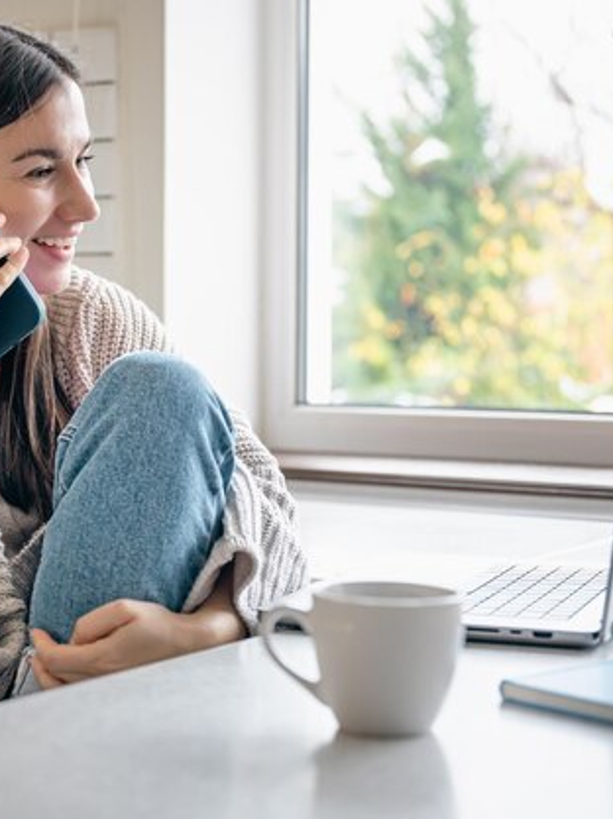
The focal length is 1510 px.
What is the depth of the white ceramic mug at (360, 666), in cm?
74.5
